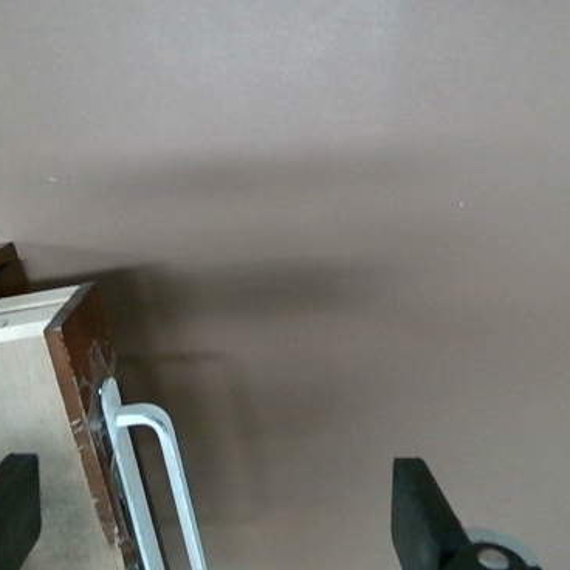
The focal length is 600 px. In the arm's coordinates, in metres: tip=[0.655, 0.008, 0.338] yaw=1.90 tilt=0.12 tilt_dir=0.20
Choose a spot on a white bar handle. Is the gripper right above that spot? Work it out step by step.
White bar handle: at (121, 417)
Spot straight below the gripper: (244, 191)
Offset right in the picture ≈ -0.073 m
Offset up in the picture ≈ -0.107 m
Picture right, in the arm's axes = (cos(yaw), sin(yaw)) = (cos(1.90), sin(1.90)) = (-0.323, 0.946)
Picture up, in the arm's axes = (-sin(yaw), cos(yaw)) = (-0.946, -0.323)
Move = offset right × picture right + offset up × picture up = -0.073 × (-0.323, 0.946) + (-0.107) × (-0.946, -0.323) = (0.125, -0.034) m
Goal = tip + move = (0.655, 0.008) + (0.125, -0.034) = (0.780, -0.026) m
Distance to move = √(0.125² + (-0.034)²) = 0.130 m
Lined up (within 0.02 m)? 0.130 ≥ 0.02, so no
